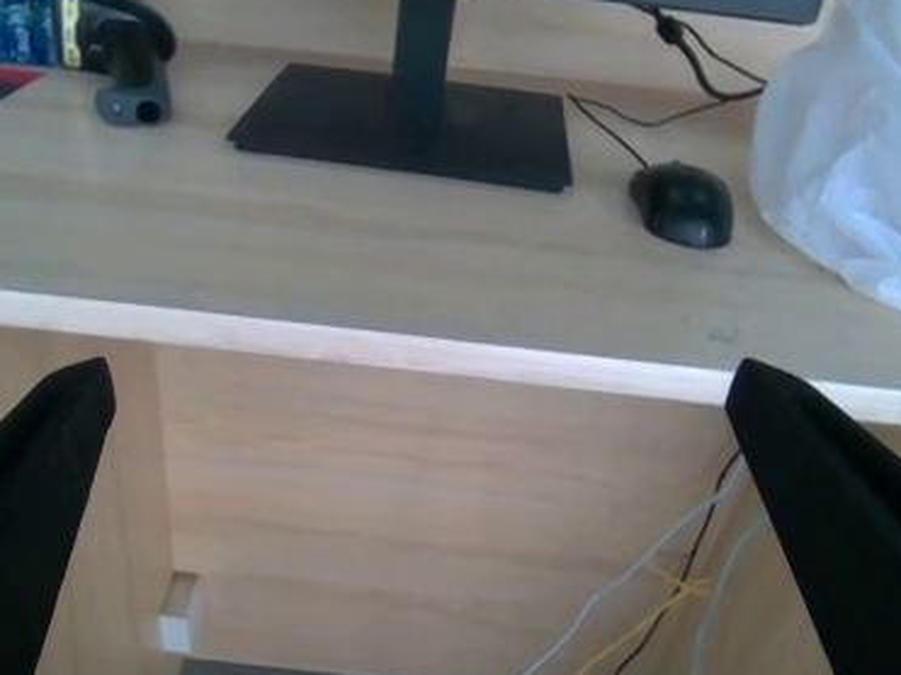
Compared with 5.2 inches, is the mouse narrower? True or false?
true

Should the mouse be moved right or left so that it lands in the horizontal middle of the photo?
left

